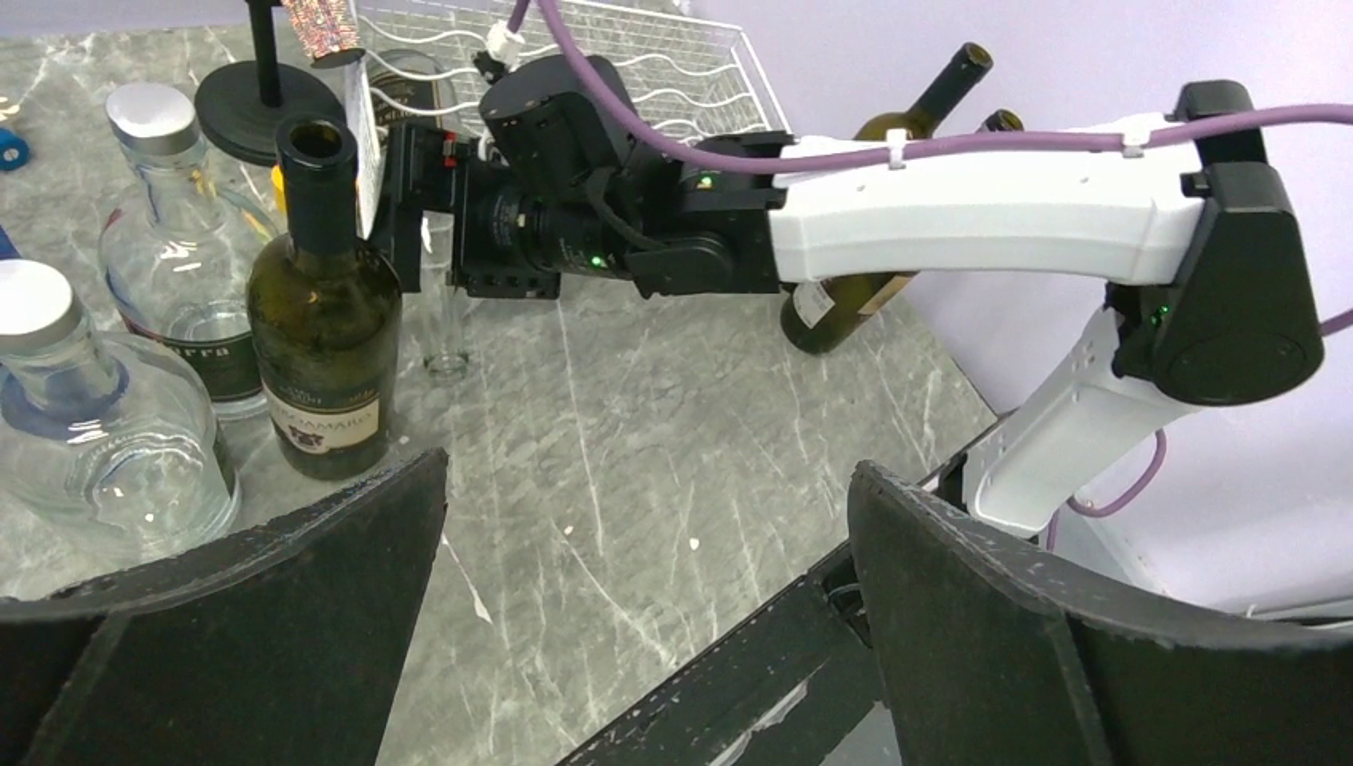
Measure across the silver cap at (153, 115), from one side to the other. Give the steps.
Real size ≈ 3.3 cm
Edge pixels: (153, 83), (153, 155)
Apparent size = 155 - 83 = 72 px
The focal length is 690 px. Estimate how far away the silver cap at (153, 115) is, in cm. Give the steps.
Distance = focal length × real size / apparent size = 690 × 3.3 / 72 = 31.6 cm
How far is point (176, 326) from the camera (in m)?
0.38
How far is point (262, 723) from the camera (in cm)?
8.1
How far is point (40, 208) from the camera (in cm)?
49.9
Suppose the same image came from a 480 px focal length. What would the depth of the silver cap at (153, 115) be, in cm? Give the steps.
Distance = focal length × real size / apparent size = 480 × 3.3 / 72 = 22.0 cm
